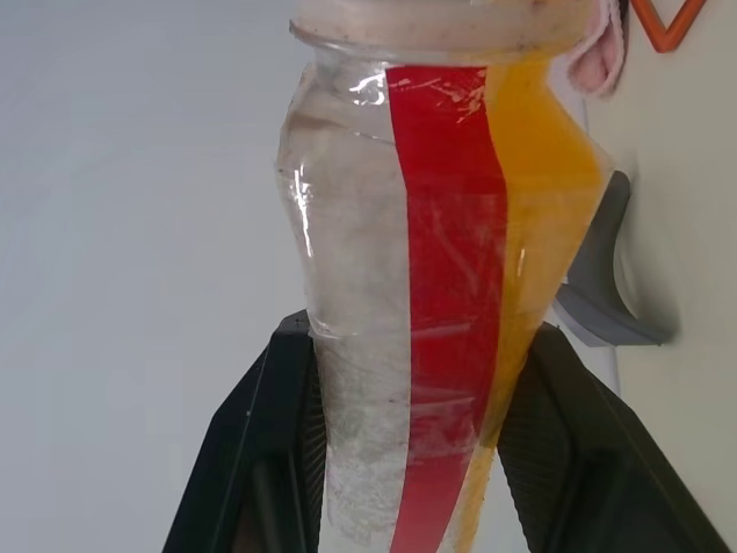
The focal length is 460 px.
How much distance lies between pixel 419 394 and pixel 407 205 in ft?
0.101

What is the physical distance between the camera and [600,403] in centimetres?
6.4

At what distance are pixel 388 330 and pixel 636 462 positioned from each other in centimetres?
3.8

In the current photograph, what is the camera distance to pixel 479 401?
7.3cm

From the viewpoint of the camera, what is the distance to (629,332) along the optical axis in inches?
16.07

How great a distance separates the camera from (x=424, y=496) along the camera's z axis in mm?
90

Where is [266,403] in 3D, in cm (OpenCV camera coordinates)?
(-1.4, 1.8, 6.4)

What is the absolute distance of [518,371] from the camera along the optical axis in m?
0.072

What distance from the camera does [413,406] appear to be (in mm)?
73

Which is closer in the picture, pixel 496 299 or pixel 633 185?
pixel 496 299

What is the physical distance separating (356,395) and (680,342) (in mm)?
388

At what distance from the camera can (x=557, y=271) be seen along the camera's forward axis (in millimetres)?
63

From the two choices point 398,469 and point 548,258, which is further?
point 398,469

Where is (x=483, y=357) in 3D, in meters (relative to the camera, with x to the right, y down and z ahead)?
(0.017, 0.012, 0.068)

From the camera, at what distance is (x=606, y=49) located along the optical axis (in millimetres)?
454

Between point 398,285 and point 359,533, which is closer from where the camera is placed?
point 398,285

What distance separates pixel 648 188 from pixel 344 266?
43.3 centimetres

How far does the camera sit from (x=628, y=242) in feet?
1.431

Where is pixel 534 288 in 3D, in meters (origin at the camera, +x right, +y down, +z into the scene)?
(0.023, 0.002, 0.064)

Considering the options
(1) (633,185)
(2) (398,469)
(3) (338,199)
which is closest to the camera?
(3) (338,199)

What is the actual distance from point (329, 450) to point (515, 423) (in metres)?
0.034

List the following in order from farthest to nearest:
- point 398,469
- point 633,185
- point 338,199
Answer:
point 633,185 > point 398,469 > point 338,199

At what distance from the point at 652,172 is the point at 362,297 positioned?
1.411 feet
